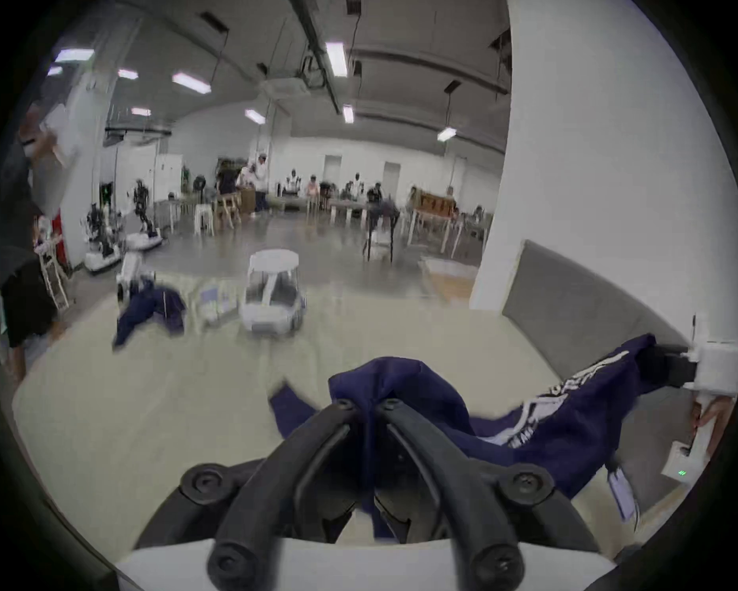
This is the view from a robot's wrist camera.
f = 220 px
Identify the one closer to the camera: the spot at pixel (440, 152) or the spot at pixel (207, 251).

the spot at pixel (207, 251)

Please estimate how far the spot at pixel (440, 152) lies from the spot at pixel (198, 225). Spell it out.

six hundred eighty-seven centimetres

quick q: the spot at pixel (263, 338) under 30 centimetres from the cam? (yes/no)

no

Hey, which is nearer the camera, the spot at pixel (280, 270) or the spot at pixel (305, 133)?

the spot at pixel (280, 270)

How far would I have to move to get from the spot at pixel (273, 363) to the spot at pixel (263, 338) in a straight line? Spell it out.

eleven centimetres

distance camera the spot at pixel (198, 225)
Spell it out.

three hundred twenty-three centimetres

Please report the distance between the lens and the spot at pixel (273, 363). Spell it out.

fifty-three centimetres

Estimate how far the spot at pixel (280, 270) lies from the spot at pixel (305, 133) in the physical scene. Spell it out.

six hundred eighty-eight centimetres

